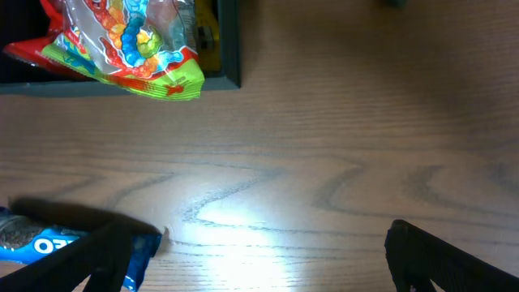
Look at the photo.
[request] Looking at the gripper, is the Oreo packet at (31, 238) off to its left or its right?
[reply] Left.
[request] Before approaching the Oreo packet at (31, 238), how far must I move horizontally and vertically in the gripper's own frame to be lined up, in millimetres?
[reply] Left 221 mm, down 118 mm.
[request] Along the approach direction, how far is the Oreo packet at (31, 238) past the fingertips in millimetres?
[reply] 119 mm.
